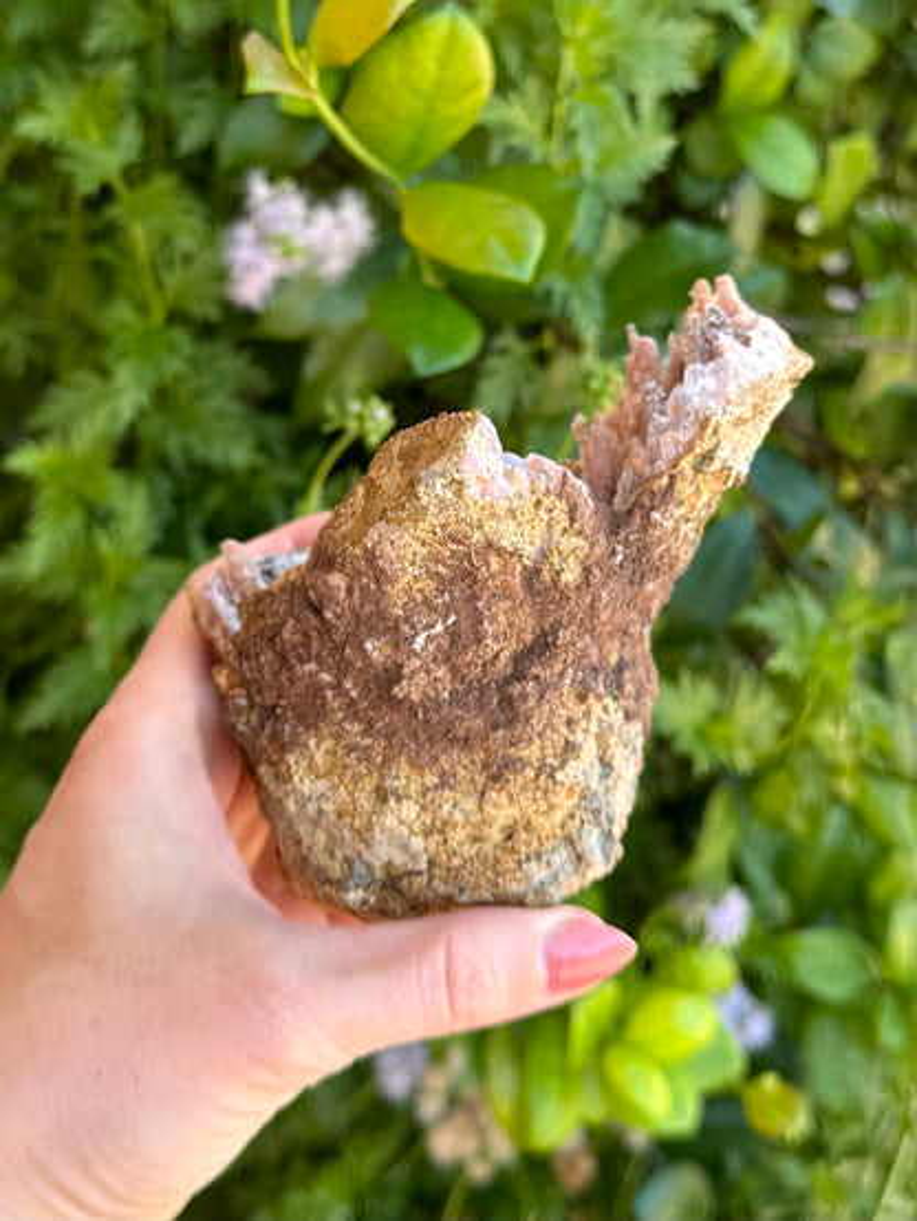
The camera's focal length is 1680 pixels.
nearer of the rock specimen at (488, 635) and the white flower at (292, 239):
The rock specimen
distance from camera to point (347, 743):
13.5 inches
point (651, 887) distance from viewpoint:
20.1 inches
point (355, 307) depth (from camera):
17.2 inches
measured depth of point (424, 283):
16.1 inches
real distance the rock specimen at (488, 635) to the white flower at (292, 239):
5.5 inches
